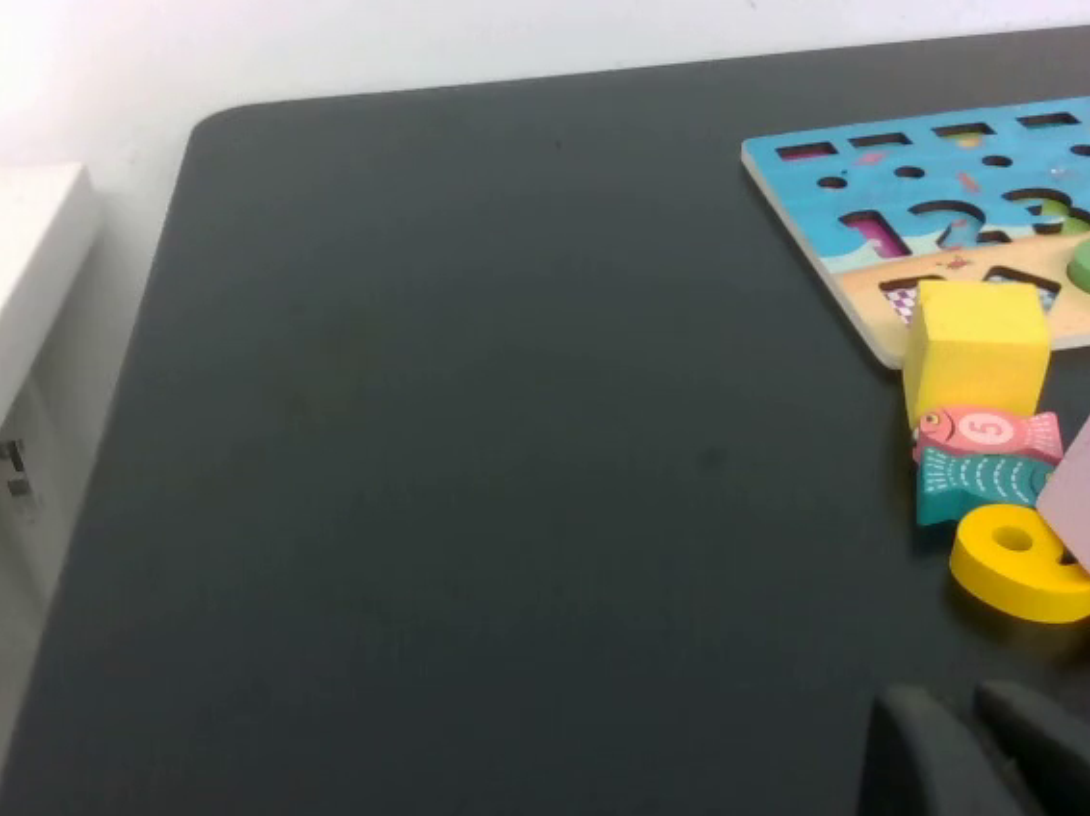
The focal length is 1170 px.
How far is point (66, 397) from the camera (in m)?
0.690
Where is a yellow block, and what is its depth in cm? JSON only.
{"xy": [981, 341], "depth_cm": 34.7}
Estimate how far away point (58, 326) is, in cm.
66.8
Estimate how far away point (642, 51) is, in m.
0.615
